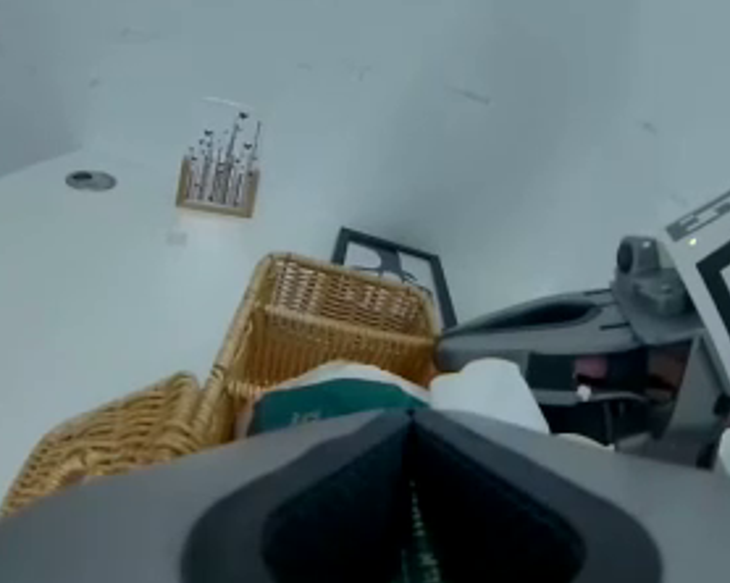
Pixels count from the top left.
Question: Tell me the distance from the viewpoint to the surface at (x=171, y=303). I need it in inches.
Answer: About 13.5 inches.

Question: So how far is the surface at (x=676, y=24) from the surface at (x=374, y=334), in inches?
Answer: About 24.4 inches.

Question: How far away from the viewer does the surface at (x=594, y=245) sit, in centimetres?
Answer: About 56.4 centimetres.

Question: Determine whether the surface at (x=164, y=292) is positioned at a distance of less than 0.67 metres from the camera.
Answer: Yes.

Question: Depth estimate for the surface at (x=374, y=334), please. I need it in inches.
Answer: About 9.6 inches.

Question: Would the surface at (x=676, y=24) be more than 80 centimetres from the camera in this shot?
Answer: No.

